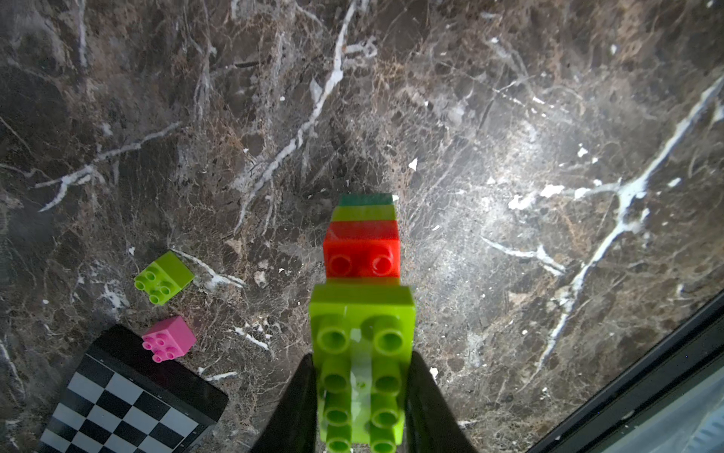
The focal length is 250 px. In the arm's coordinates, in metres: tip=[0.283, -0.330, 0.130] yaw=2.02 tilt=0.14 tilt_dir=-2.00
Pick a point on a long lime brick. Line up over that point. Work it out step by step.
Long lime brick: at (362, 313)
Going straight down, the gripper lands at: (356, 363)
Offset right in the picture ≈ 0.003 m
Offset up in the picture ≈ 0.031 m
Picture right, in the arm's axes = (cos(yaw), sin(yaw)) = (cos(2.02), sin(2.02)) = (-0.434, 0.901)
Picture up, in the arm's axes = (-sin(yaw), cos(yaw)) = (-0.901, -0.434)
Move = offset right * picture right + offset up * picture up = 0.003 * (-0.434, 0.901) + 0.031 * (-0.901, -0.434) = (-0.029, -0.011) m
Goal = tip + move = (0.283, -0.330) + (-0.029, -0.011) = (0.254, -0.341) m
Distance to move = sqrt((-0.029)^2 + (-0.011)^2) = 0.031 m
Lined up to begin with (within 0.02 m)? 0.031 >= 0.02, so no
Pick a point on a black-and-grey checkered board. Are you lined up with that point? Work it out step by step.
Black-and-grey checkered board: at (117, 408)
Going straight down, the gripper lands at: (356, 363)
Offset right in the picture ≈ -0.266 m
Offset up in the picture ≈ -0.191 m
Picture right, in the arm's axes = (cos(yaw), sin(yaw)) = (cos(2.02), sin(2.02)) = (-0.434, 0.901)
Picture up, in the arm's axes = (-sin(yaw), cos(yaw)) = (-0.901, -0.434)
Move = offset right * picture right + offset up * picture up = -0.266 * (-0.434, 0.901) + (-0.191) * (-0.901, -0.434) = (0.288, -0.157) m
Goal = tip + move = (0.283, -0.330) + (0.288, -0.157) = (0.571, -0.487) m
Distance to move = sqrt(0.288^2 + (-0.157)^2) = 0.328 m
Lined up (within 0.02 m)? 0.328 >= 0.02, so no
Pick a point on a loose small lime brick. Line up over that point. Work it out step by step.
Loose small lime brick: at (164, 277)
Going straight down, the gripper lands at: (356, 363)
Offset right in the picture ≈ -0.174 m
Offset up in the picture ≈ -0.038 m (measured in the arm's xy plane; from this camera angle, the point appears above the landing spot)
Picture right, in the arm's axes = (cos(yaw), sin(yaw)) = (cos(2.02), sin(2.02)) = (-0.434, 0.901)
Picture up, in the arm's axes = (-sin(yaw), cos(yaw)) = (-0.901, -0.434)
Move = offset right * picture right + offset up * picture up = -0.174 * (-0.434, 0.901) + (-0.038) * (-0.901, -0.434) = (0.110, -0.140) m
Goal = tip + move = (0.283, -0.330) + (0.110, -0.140) = (0.393, -0.470) m
Distance to move = sqrt(0.110^2 + (-0.140)^2) = 0.178 m
Lined up to begin with (within 0.02 m)? 0.178 >= 0.02, so no
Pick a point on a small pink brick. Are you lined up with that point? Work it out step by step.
Small pink brick: at (169, 338)
Going straight down, the gripper lands at: (356, 363)
Offset right in the picture ≈ -0.188 m
Offset up in the picture ≈ -0.102 m (measured in the arm's xy plane; from this camera angle, the point appears above the landing spot)
Picture right, in the arm's axes = (cos(yaw), sin(yaw)) = (cos(2.02), sin(2.02)) = (-0.434, 0.901)
Picture up, in the arm's axes = (-sin(yaw), cos(yaw)) = (-0.901, -0.434)
Move = offset right * picture right + offset up * picture up = -0.188 * (-0.434, 0.901) + (-0.102) * (-0.901, -0.434) = (0.173, -0.125) m
Goal = tip + move = (0.283, -0.330) + (0.173, -0.125) = (0.456, -0.455) m
Distance to move = sqrt(0.173^2 + (-0.125)^2) = 0.213 m
Lined up (within 0.02 m)? 0.213 >= 0.02, so no
